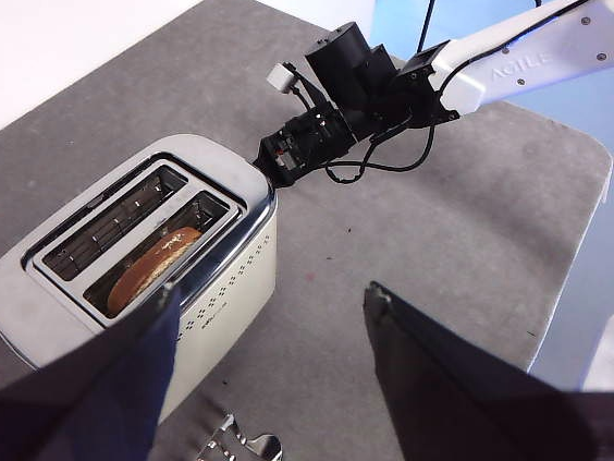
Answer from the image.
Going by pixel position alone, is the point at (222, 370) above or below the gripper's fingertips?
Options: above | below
below
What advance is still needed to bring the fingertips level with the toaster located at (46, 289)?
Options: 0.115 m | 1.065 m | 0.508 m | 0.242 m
0.242 m
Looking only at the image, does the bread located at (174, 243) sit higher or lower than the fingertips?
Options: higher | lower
higher
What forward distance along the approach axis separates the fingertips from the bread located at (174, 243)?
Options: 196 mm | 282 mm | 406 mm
282 mm
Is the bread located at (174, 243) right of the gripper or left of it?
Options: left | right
left
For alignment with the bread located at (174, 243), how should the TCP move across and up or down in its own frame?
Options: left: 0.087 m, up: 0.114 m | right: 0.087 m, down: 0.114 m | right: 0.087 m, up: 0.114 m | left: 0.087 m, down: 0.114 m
left: 0.087 m, down: 0.114 m
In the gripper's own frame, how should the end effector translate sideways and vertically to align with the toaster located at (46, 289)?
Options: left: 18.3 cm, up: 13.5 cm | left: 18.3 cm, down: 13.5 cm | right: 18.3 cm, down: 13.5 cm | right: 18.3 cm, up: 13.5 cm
left: 18.3 cm, down: 13.5 cm
